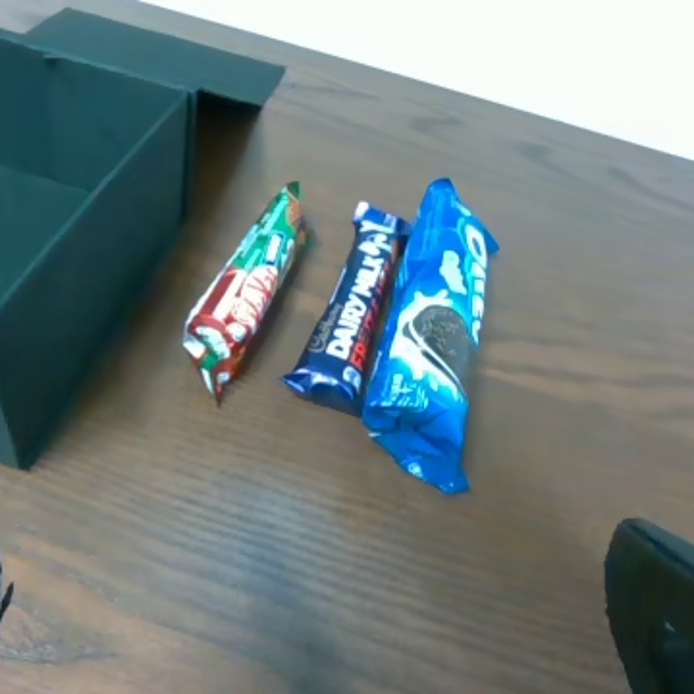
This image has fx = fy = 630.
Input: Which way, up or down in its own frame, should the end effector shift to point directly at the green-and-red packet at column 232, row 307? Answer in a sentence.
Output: In the gripper's frame, the vertical direction toward the green-and-red packet at column 232, row 307 is down.
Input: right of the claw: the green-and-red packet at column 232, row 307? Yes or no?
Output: no
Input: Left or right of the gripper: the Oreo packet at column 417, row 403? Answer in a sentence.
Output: Measured against the claw, the Oreo packet at column 417, row 403 lies right.
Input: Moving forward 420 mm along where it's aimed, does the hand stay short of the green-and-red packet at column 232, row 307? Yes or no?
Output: no
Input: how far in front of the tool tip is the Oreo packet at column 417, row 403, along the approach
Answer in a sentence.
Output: Counting only the direction the gripper points, the Oreo packet at column 417, row 403 is ahead of the jaw tips by 144 mm.
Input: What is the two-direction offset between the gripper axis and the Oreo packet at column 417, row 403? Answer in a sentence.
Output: The in-plane displacement from the gripper axis to the Oreo packet at column 417, row 403 amounts to 48 mm to the right and 53 mm down.
